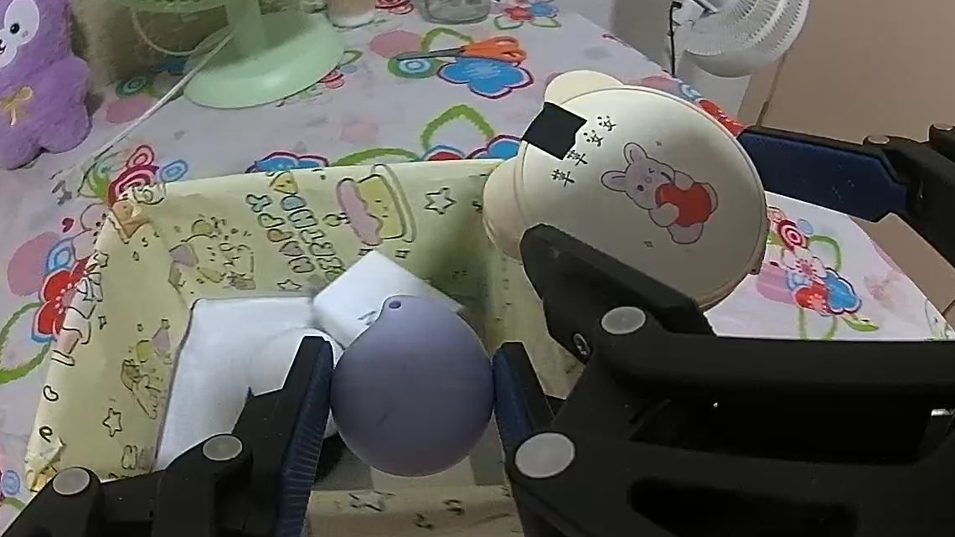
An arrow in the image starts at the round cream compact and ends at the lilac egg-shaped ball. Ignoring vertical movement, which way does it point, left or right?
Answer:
left
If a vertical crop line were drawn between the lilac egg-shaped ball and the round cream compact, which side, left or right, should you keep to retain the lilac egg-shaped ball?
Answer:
left
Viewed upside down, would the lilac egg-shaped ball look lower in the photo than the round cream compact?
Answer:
no
